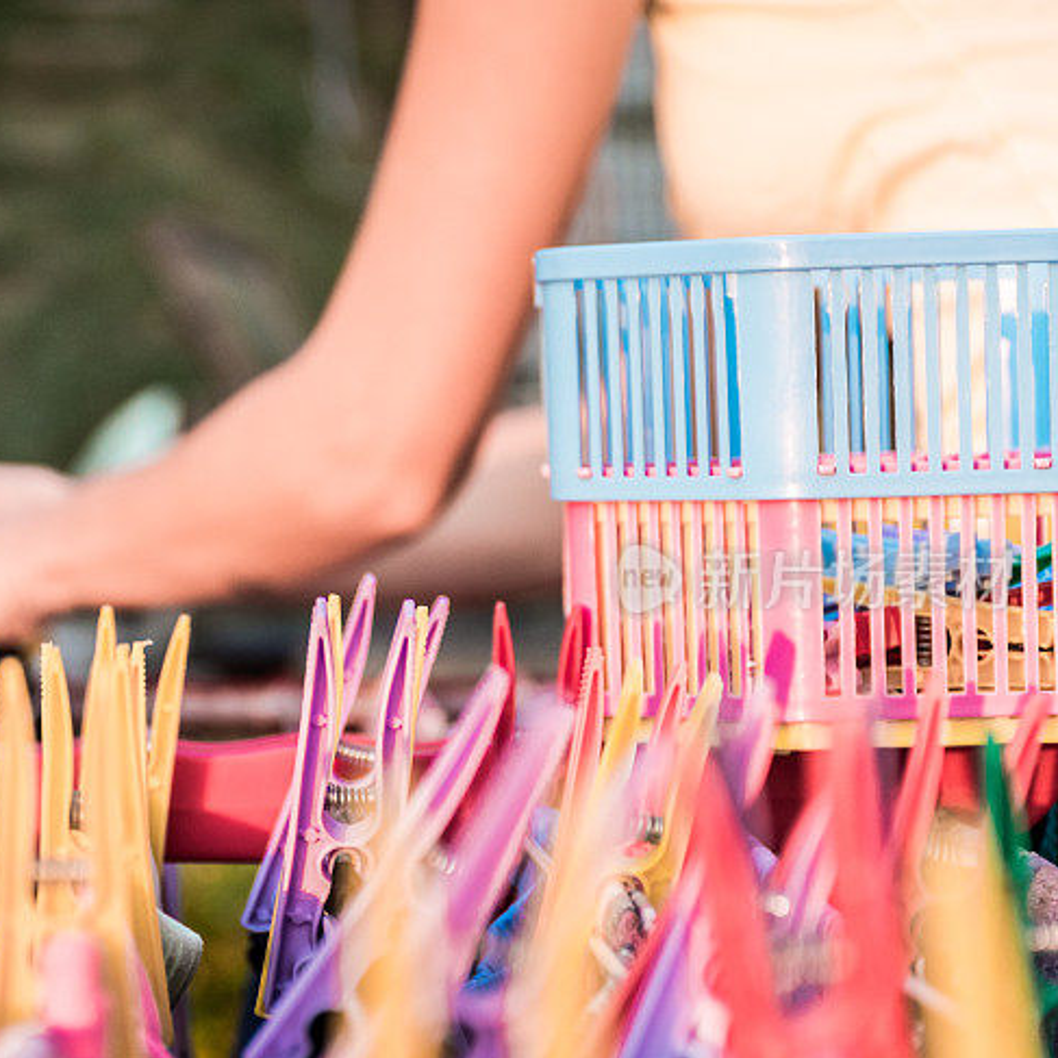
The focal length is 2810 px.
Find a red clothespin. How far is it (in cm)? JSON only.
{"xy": [870, 963], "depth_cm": 43.0}
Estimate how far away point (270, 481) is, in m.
0.68
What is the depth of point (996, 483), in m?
0.57
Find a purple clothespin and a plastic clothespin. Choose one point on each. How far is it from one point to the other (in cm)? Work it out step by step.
Purple clothespin: pixel (303, 826), depth: about 55.1 cm
Plastic clothespin: pixel (353, 839), depth: about 54.9 cm
Difference in the image plane: about 1.0 cm
Depth difference = 55.1 - 54.9 = 0.2 cm
Total distance = sqrt(difference in the image plane^2 + depth difference^2) = sqrt(1.0^2 + 0.2^2) = 1.0 cm
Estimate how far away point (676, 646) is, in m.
0.59
